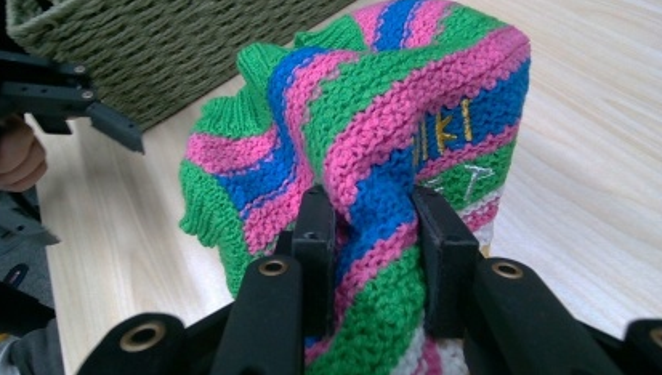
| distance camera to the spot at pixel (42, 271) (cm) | 112.8 |
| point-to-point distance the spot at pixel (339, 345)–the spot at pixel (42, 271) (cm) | 142.5 |
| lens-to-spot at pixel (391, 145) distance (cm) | 8.4 |
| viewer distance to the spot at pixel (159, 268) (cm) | 26.9 |
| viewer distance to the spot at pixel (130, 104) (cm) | 32.1 |
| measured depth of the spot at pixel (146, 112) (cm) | 33.4 |
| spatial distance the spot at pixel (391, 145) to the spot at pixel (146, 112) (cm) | 32.0 |
